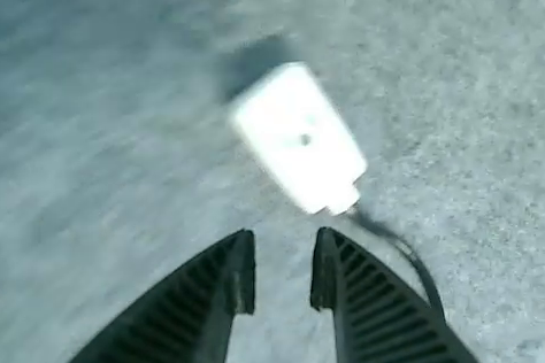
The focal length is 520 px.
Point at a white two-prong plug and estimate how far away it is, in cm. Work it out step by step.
Location: (286, 120)
Edges: (258, 80), (350, 207)
Size in pixels = sqrt((350 - 258)^2 + (207 - 80)^2) = 157 px
True size ≈ 6.6 cm
Depth = focal length * true size / size in pixels = 520 * 6.6 / 157 = 21.9 cm
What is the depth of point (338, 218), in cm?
21.8
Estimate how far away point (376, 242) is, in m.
0.22
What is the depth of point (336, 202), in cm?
21.8
